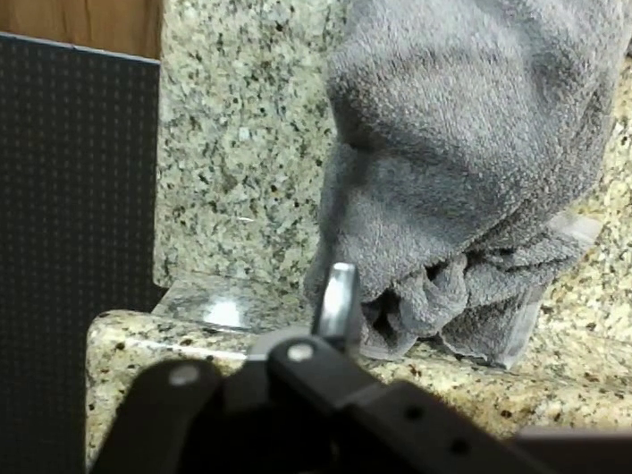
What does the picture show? A robot gripper is over a speckled granite surface with a crumpled grey towel on it, beside a dark textured area.
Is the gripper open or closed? The gripper appears to be closed.
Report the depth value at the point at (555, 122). 31.2 centimeters
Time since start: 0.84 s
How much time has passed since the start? 0.84 s
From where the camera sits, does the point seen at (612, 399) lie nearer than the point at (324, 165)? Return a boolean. true
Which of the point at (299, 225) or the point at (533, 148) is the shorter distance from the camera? the point at (533, 148)
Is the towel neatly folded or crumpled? The towel is crumpled.
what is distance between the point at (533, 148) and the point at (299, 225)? 24.4 centimeters
